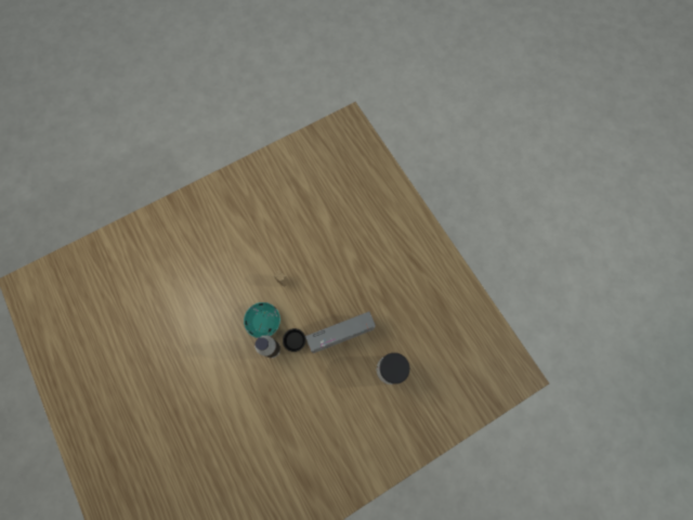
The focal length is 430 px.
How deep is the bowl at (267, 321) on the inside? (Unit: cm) 2.8 centimeters
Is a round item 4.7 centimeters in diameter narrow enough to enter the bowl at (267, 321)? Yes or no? Yes
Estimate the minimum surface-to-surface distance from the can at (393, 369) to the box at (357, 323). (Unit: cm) 7.6 centimeters
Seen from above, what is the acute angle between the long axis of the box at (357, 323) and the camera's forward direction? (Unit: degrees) 68°
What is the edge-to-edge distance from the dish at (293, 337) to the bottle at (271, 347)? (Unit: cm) 1.0 centimeters
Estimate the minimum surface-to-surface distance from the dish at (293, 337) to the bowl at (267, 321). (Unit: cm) 2.3 centimeters
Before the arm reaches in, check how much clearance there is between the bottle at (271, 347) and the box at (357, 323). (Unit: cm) 7.6 centimeters
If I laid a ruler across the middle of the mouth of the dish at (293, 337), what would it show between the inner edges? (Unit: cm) 5.6 centimeters
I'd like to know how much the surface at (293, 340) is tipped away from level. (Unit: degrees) 1°
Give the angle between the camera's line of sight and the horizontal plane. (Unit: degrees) 73°
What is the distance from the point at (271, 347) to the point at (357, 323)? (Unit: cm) 22.3 centimeters
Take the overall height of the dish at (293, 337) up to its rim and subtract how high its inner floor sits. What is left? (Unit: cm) 1.5 centimeters
